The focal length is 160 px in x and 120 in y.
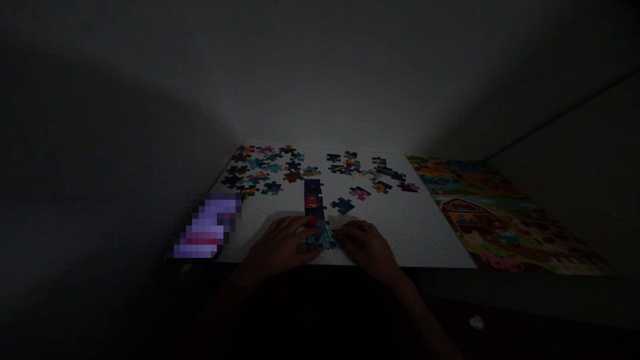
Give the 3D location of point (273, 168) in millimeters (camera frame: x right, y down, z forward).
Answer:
(-138, -47, 463)

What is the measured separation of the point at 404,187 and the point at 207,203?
1.621 feet

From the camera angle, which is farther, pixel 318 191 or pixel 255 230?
pixel 318 191

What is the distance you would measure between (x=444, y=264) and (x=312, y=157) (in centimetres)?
46.8

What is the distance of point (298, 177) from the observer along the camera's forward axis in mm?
445

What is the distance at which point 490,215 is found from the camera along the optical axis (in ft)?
1.388

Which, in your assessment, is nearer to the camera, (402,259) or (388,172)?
(402,259)

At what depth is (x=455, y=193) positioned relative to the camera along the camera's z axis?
0.470 meters

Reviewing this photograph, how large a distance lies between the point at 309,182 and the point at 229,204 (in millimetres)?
202

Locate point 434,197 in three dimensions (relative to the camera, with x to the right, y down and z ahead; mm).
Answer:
(320, 63, 446)

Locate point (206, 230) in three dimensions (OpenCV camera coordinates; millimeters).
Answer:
(-221, 131, 302)

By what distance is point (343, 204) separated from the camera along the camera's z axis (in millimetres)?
389

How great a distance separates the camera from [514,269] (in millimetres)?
323

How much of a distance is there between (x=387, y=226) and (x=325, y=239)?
148mm

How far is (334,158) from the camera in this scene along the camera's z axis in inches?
20.95

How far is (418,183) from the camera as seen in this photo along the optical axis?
1.581 feet

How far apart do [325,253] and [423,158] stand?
56.3cm

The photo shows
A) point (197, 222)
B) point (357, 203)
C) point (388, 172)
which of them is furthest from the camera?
point (388, 172)

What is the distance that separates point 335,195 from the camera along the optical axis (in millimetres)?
407

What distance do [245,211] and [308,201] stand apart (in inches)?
5.76

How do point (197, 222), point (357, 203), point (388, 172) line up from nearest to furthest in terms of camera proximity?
1. point (197, 222)
2. point (357, 203)
3. point (388, 172)

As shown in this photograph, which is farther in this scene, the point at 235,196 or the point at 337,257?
the point at 235,196

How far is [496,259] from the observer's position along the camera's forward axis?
0.332 metres
